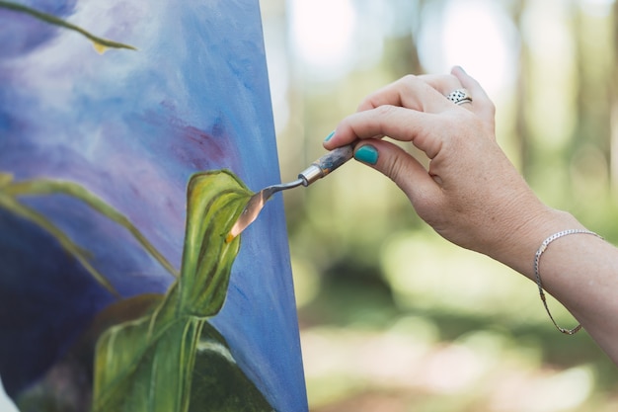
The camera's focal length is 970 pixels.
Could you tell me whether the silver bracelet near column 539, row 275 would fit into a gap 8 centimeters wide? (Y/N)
Y
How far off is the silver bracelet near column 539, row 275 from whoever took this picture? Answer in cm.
62.7 centimeters
